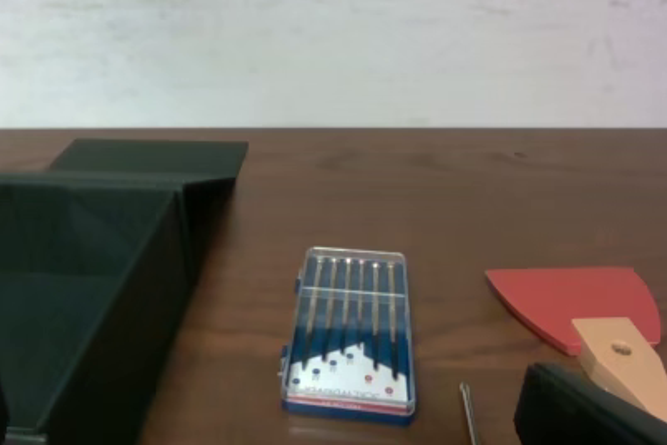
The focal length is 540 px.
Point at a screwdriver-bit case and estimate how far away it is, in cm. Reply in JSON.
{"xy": [349, 352], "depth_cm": 31.3}
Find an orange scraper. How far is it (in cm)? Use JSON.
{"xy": [584, 306], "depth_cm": 32.8}
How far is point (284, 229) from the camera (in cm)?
43.7
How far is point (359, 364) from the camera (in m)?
0.31
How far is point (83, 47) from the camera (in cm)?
57.1
